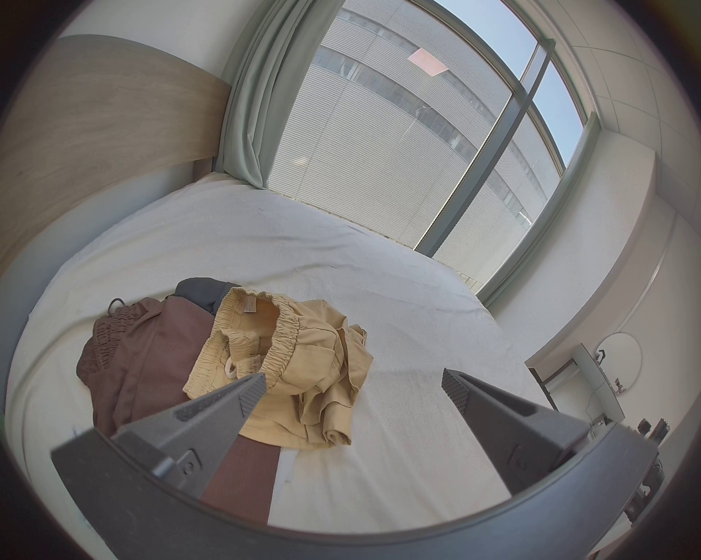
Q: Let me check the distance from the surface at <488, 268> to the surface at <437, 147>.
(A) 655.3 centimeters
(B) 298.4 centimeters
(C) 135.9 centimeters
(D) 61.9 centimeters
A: C
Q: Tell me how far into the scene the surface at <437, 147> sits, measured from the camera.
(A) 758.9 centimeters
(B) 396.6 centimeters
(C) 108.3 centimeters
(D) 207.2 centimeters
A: C
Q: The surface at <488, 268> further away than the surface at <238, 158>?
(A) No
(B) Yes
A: B
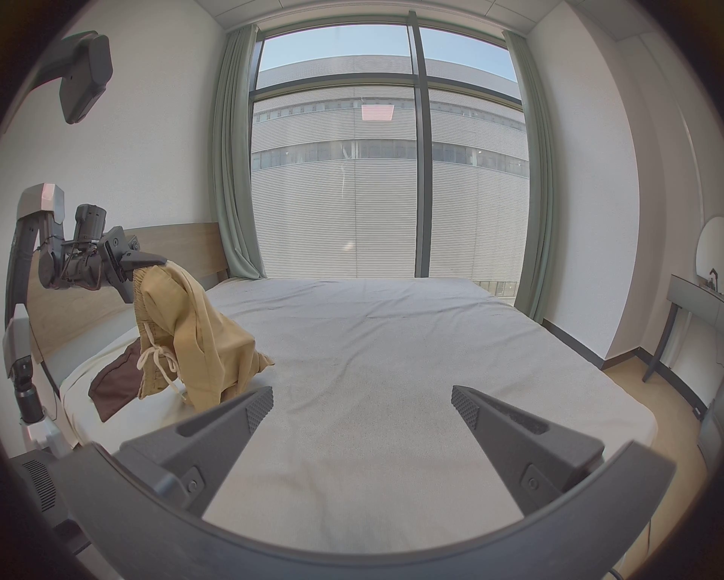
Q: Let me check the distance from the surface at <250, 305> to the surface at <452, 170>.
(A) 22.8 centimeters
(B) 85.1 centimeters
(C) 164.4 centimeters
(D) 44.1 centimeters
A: C
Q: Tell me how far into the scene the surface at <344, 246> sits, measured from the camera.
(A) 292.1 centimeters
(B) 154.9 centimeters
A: B
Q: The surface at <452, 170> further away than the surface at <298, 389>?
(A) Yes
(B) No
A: A
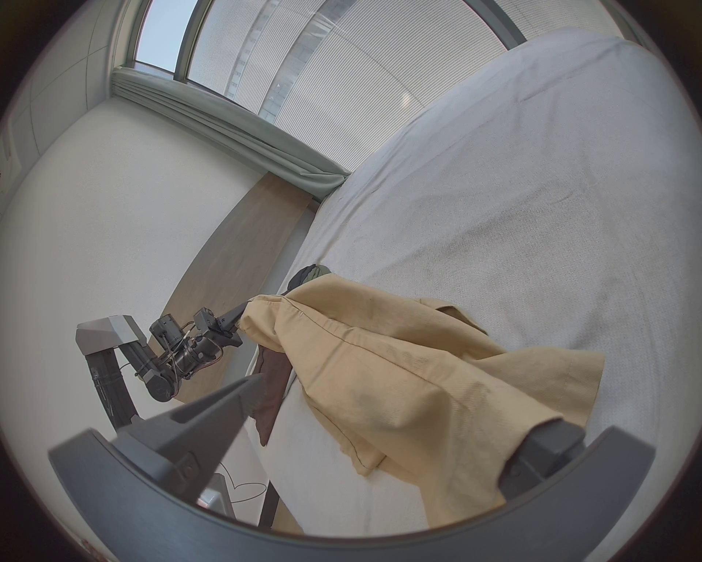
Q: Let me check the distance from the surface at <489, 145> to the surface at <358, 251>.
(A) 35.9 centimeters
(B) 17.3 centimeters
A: A
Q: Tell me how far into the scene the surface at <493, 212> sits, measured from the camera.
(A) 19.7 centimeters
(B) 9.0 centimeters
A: A
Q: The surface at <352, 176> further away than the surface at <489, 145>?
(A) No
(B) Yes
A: B
